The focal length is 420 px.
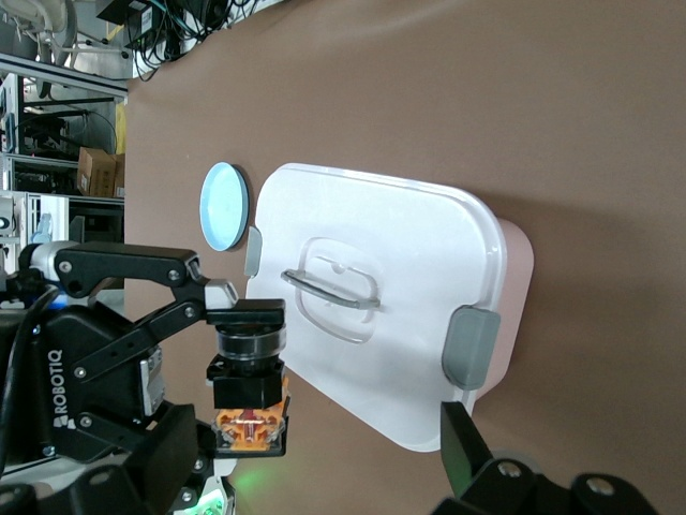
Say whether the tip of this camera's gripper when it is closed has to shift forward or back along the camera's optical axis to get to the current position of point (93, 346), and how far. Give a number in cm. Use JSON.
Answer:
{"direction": "forward", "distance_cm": 4.0}

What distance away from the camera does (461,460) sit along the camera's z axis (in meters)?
0.120

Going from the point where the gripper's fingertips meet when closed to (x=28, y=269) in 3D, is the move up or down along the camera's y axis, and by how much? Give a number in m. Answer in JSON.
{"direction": "up", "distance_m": 0.055}

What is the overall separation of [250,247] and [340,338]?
19.0cm

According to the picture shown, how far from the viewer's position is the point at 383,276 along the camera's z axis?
15.24 inches

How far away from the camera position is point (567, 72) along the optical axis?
40.9 cm

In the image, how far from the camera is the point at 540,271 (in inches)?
17.00

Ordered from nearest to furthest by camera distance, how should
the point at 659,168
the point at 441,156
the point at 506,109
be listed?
the point at 659,168 < the point at 506,109 < the point at 441,156

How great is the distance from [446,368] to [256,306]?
0.632 ft

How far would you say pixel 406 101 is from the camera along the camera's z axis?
549 millimetres

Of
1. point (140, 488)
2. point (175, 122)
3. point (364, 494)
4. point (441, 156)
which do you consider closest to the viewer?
point (140, 488)

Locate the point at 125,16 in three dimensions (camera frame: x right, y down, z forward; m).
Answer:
(-0.626, -0.691, 1.171)

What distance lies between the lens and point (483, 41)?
47.0cm

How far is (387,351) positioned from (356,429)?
0.980ft

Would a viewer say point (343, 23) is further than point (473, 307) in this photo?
Yes

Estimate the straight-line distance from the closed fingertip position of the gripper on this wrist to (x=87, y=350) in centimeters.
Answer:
12.4

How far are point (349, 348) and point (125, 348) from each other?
247 millimetres

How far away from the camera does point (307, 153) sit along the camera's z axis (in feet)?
2.286

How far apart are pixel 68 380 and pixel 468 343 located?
0.851ft

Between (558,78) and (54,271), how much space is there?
457mm

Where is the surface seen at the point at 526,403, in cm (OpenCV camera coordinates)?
(19.6, 15.6, 44.5)

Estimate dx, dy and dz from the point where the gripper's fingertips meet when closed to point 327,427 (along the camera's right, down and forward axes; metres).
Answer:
(-0.019, 0.214, 0.509)

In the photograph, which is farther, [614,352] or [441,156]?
[441,156]

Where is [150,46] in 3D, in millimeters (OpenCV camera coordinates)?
(-529, -577, 1116)

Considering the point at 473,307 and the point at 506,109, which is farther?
the point at 506,109

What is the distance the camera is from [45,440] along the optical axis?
8.16 inches

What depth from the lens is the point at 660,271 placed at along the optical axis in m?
0.360
